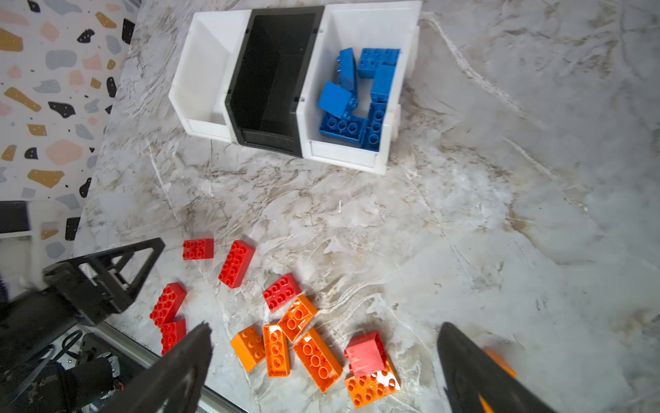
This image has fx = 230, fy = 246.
To line up with the gripper, the blue brick located at (338, 102) must be moved to the left in this image.
The vertical direction in the image that takes the gripper away from the blue brick located at (338, 102) is down.
The position of the blue brick located at (338, 102), relative to the orange brick located at (319, 362) in the camera's left/right, up/down and forward/back directions, is 24 mm to the right, 315 mm up and 1 mm forward.
